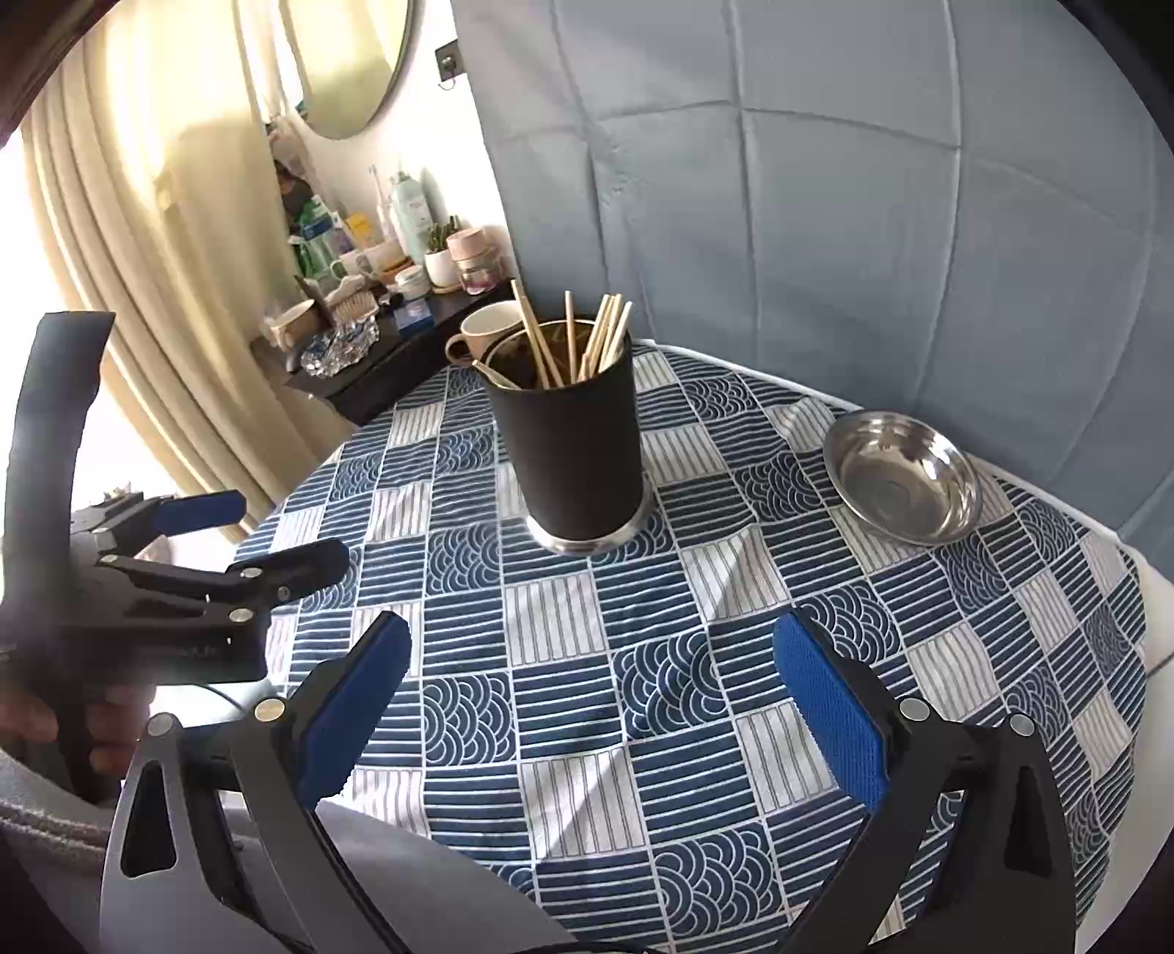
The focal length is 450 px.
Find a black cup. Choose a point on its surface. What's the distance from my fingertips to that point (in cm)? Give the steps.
Where the fingertips would meet: at (590, 611), depth ≈ 12.9 cm
Black cup: at (572, 442), depth ≈ 30.0 cm
Ahead = object depth - fingertip depth = 30.0 - 12.9 = 17.1 cm
Right of the fingertips ≈ -1.0 cm
Down from the fingertips ≈ -6.6 cm
Straight-line distance = sqrt(ahead^2 + right^2 + down^2) = sqrt(17.1^2 + (-1.0)^2 + (-6.6)^2) = 18.4 cm
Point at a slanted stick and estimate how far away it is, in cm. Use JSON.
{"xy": [572, 365], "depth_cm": 34.0}
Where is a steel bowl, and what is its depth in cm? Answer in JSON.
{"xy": [902, 478], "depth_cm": 36.8}
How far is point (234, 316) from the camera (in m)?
0.77
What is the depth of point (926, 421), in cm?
38.3
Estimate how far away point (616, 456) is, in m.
0.32
